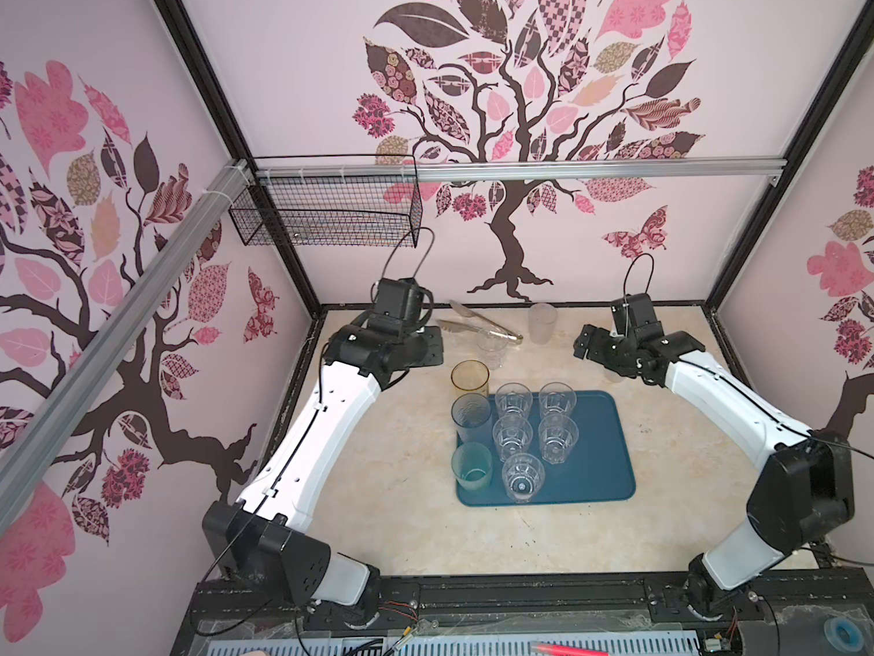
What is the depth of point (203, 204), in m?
0.78
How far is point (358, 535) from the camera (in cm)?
83.2
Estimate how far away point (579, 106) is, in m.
0.85
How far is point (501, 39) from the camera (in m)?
0.76
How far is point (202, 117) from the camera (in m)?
0.81
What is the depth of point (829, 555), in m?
0.85
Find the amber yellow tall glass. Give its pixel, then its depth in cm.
(468, 375), 91.7 cm
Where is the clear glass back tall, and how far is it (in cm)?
(542, 316), 111.2 cm
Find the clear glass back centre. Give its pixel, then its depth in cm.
(492, 347), 112.4 cm
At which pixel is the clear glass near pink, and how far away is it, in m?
(512, 399), 0.978 m
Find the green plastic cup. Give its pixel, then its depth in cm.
(471, 461), 86.6 cm
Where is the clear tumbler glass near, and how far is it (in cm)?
(555, 433), 94.9 cm
